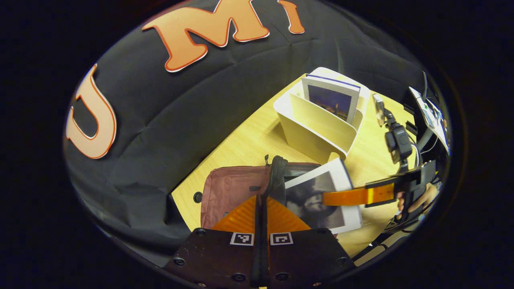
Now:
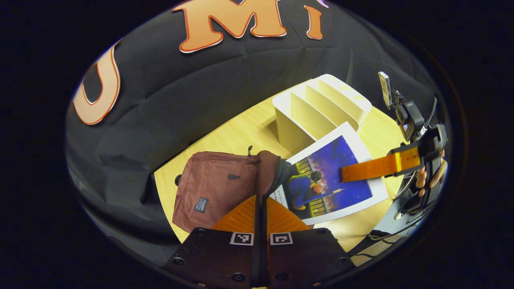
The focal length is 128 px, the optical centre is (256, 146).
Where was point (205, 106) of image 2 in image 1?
[207, 121]
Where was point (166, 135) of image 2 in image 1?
[175, 156]
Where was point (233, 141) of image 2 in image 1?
[242, 151]
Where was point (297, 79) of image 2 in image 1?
[291, 77]
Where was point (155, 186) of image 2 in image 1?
[175, 206]
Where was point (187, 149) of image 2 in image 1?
[199, 166]
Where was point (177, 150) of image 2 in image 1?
[190, 168]
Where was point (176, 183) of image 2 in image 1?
[196, 200]
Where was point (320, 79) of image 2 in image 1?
[315, 74]
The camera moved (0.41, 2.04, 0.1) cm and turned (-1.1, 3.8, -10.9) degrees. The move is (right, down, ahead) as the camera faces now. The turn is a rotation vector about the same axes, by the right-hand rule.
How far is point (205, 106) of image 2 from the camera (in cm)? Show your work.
In image 1: (207, 121)
Lens distortion: too large to triangulate
Depth by eye ≈ 40.8 cm
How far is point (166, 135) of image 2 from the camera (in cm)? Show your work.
In image 1: (175, 156)
Lens distortion: too large to triangulate
Depth by eye ≈ 38.1 cm
